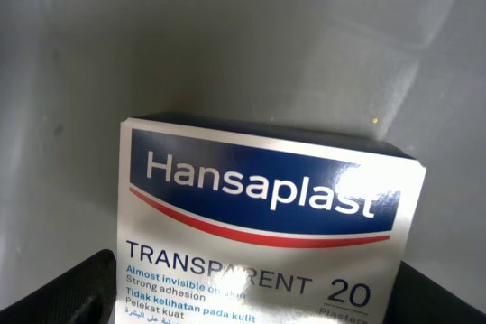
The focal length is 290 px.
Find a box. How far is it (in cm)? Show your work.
Pixel: (268, 208)
Edges: (118, 218), (410, 226)
Span in the image = sqrt((410 - 118)**2 + (226 - 218)**2) = 292 px
Actual span ~ 7.4 cm
Distance = focal length * actual span / span in the image = 290 * 7.4 / 292 = 7.3 cm
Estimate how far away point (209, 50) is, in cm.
9.6
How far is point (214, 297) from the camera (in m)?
0.08
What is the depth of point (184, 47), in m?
0.10
